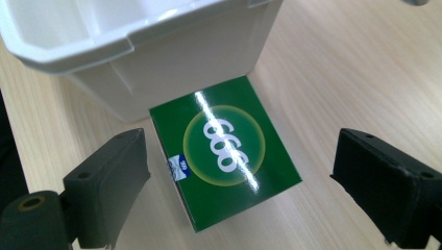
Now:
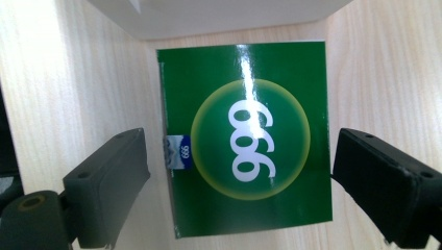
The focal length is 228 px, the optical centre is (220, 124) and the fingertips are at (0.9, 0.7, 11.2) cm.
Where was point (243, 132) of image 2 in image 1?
[217, 140]
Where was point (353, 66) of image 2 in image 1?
[287, 92]
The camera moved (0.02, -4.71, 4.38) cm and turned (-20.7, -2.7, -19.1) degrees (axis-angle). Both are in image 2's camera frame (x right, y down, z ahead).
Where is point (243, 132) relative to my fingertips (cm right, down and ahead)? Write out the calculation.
In image 1: (217, 140)
Lens distortion: small
With the camera's turn undone = (217, 140) rotated by (20.7, 2.7, 19.1) degrees = (237, 57)
Disparity in y = 57 - 132 = -75 px
Pixels from centre = 57 - 124 = -67 px
Depth = (focal length * move down - pixels from centre * move ahead) / disparity = (228 * (-4.71) - (-67) * 4.38) / (-75) = (-1073.88 - (-293.46)) / (-75) = -780.42 / (-75) = 10.4 cm
Right of the camera = (x - centre x) * depth / focal length = (243 - 220) * 10.4 / 228 = 1.0 cm
Down from the camera = (y - centre y) * depth / focal length = (132 - 124) * 10.4 / 228 = 0.4 cm
Offset = (right, down, depth) - fingertips = (1.0, 0.4, 10.4) - (0.9, 0.7, 11.2) = (0.1, -0.3, -0.8) cm
Between the fingers? yes
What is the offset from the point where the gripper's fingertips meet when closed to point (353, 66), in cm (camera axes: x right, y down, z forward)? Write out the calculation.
In image 1: (287, 92)
Lens distortion: small
With the camera's turn undone = (287, 92) rotated by (20.7, 2.7, 19.1) degrees = (329, 30)
Disparity in y = 30 - 66 = -36 px
Pixels from centre = 30 - 124 = -94 px
Depth = (focal length * move down - pixels from centre * move ahead) / disparity = (228 * (-4.71) - (-94) * 4.38) / (-36) = (-1073.88 - (-411.72)) / (-36) = -662.16 / (-36) = 18.4 cm
Right of the camera ~ 10.9 cm
Down from the camera ~ -4.8 cm
Offset = (right, down, depth) - fingertips = (10.9, -4.8, 18.4) - (0.9, 0.7, 11.2) = (10.0, -5.5, 7.2) cm
Between the fingers? no
